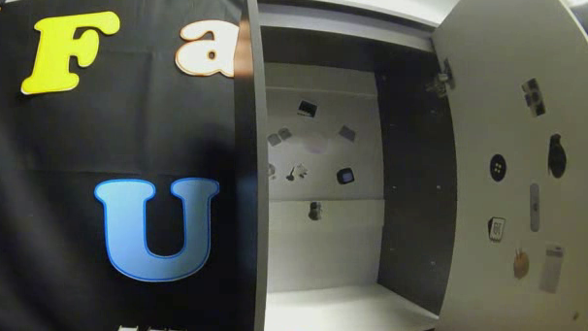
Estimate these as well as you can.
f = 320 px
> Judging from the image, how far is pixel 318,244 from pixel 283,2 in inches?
22.6
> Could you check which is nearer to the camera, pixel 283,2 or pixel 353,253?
pixel 283,2
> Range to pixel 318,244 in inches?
27.9
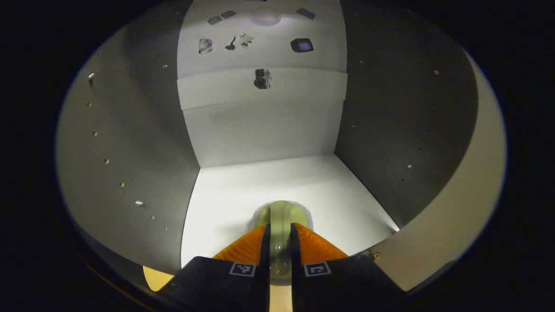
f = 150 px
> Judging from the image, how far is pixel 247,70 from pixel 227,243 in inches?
13.1
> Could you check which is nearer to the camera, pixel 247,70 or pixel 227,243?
pixel 227,243
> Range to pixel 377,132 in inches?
8.6
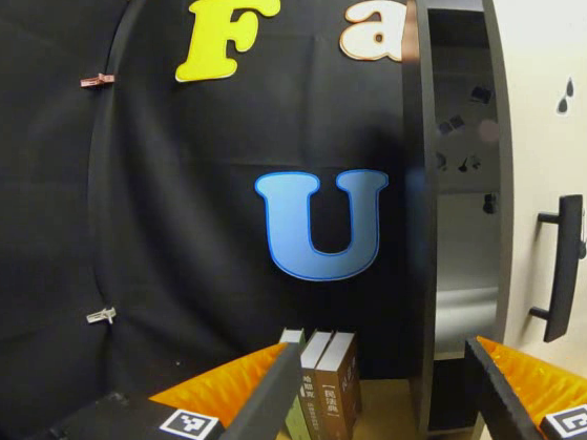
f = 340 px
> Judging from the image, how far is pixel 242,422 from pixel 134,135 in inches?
32.7
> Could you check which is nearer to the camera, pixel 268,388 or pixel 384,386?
pixel 268,388
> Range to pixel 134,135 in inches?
30.0
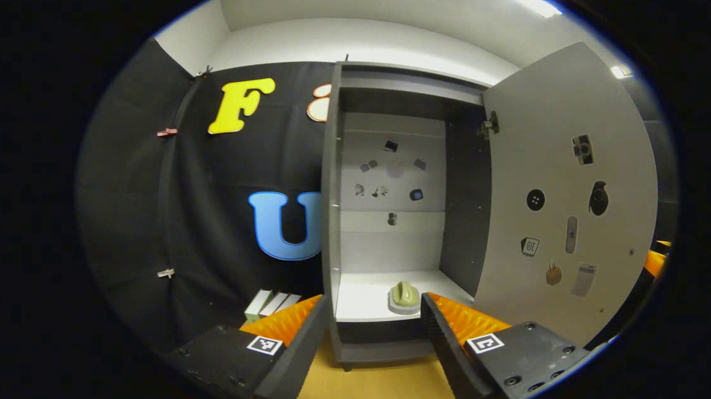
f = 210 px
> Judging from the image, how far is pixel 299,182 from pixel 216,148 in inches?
15.6
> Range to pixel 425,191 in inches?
25.8
